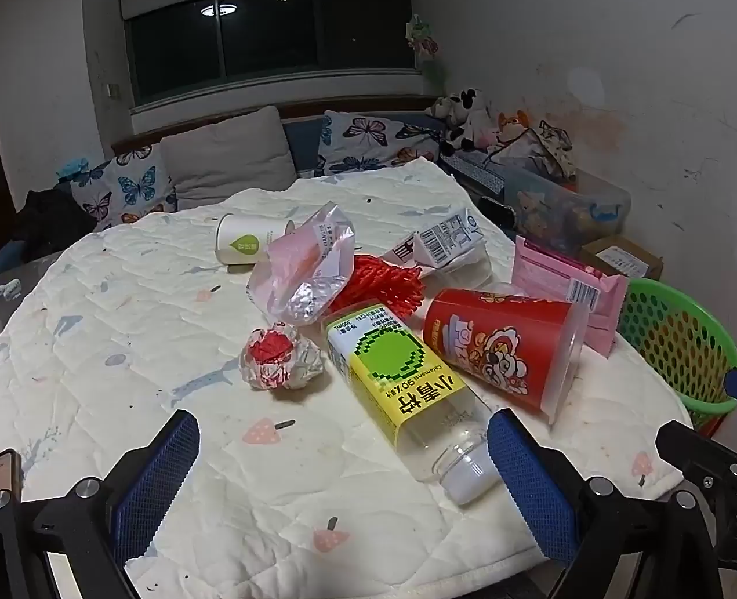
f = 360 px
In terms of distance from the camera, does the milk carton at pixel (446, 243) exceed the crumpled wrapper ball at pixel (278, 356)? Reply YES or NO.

YES

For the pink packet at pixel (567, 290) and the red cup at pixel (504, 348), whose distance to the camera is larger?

the pink packet

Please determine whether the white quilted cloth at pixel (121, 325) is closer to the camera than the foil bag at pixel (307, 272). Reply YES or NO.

NO

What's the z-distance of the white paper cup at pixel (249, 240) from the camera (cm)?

around 38.9 centimetres

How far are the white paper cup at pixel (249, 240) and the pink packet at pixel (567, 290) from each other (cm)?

around 33.7 centimetres

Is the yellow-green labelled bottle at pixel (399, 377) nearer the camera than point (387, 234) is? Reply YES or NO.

YES

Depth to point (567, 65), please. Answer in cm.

around 100.7 centimetres

